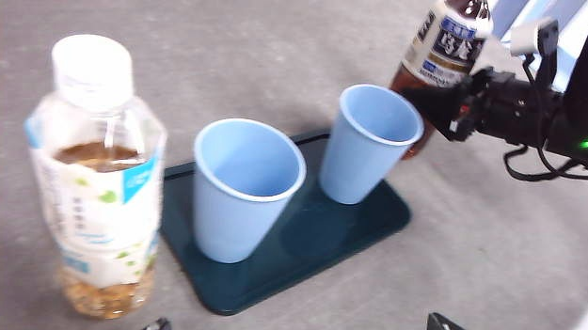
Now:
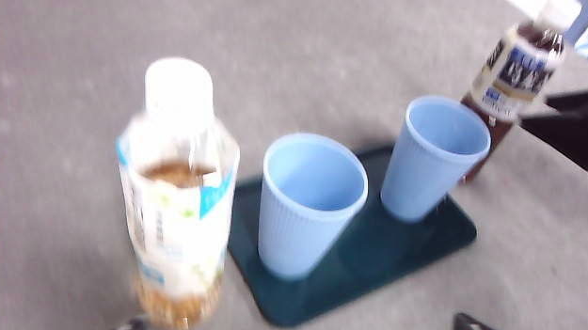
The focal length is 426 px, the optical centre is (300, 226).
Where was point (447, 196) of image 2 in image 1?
[383, 180]
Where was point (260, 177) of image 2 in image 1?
[192, 161]
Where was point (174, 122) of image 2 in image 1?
[88, 99]
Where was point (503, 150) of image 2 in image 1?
[435, 137]
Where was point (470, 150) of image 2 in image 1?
[404, 137]
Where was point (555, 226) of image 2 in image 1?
[482, 207]
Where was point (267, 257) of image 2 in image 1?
[204, 242]
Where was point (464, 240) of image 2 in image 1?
[399, 222]
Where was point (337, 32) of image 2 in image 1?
[274, 16]
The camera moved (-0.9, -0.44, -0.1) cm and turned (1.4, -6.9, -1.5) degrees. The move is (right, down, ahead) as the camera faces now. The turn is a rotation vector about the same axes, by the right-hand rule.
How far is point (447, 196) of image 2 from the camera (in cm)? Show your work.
Match in image 1: (383, 180)
Lens distortion: small
Corrected for the turn = (383, 180) rotated by (-1.4, 6.9, 1.5) degrees = (439, 192)
Disparity in x = 439 - 447 = -8 px, too small to triangulate
Depth by eye ≈ 49.4 cm
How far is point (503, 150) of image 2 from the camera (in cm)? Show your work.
Match in image 1: (435, 137)
Lens distortion: small
Corrected for the turn = (435, 137) rotated by (-1.4, 6.9, 1.5) degrees = (495, 148)
Disparity in x = 495 - 503 = -8 px, too small to triangulate
Depth by eye ≈ 58.2 cm
